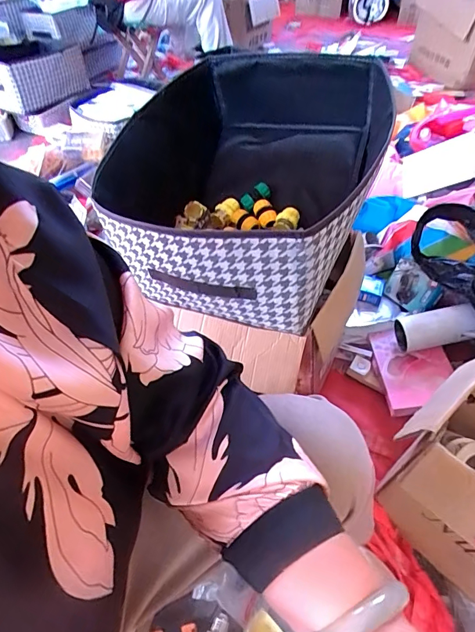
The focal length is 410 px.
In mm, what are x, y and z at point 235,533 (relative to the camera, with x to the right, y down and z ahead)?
(-1, 145, 273)

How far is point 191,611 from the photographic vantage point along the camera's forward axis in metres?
0.652

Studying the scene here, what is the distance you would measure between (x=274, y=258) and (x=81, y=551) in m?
0.328

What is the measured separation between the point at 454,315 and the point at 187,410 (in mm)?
750

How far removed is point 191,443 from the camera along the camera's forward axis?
296mm

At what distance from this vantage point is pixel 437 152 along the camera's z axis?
3.730 ft

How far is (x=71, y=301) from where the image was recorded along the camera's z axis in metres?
0.196

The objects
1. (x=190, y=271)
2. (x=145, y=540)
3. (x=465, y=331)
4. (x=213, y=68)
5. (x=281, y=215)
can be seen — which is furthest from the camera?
(x=465, y=331)

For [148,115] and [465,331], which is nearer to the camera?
[148,115]

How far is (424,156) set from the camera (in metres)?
1.190

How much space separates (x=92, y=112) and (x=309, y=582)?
1.907 m

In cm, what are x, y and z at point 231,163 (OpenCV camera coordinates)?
(-1.1, -30.8, 82.8)

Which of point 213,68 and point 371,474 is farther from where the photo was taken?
point 213,68

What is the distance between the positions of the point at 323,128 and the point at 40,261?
0.671m

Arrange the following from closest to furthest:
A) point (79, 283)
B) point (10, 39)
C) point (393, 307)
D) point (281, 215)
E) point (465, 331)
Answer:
point (79, 283), point (281, 215), point (465, 331), point (393, 307), point (10, 39)

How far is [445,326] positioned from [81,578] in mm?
830

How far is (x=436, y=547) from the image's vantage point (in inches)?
24.48

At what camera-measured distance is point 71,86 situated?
204.4 centimetres

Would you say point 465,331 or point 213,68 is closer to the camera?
point 213,68

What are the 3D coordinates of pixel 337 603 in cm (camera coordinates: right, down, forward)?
(5.7, 16.6, 23.7)

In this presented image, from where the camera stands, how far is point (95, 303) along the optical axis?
20.3 cm

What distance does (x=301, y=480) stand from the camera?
0.281 m

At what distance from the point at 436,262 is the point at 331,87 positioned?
0.463 m
